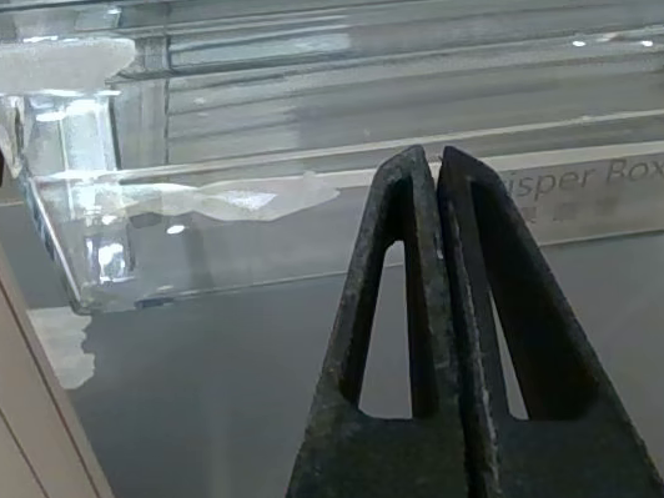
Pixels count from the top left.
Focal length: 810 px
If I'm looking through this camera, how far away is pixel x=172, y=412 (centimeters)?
70.0cm
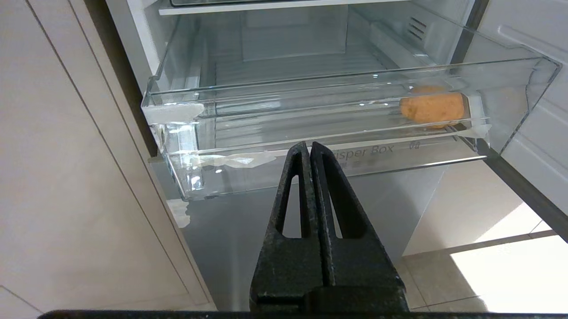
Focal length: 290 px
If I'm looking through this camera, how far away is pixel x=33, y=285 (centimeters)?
80.8cm
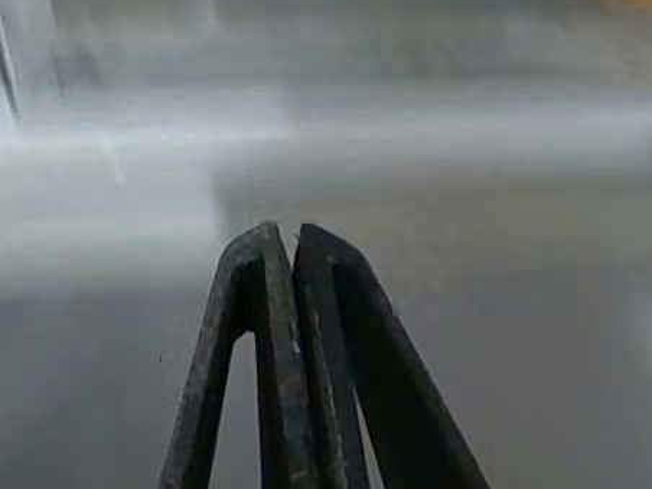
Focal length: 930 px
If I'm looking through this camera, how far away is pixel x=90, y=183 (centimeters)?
53.6cm
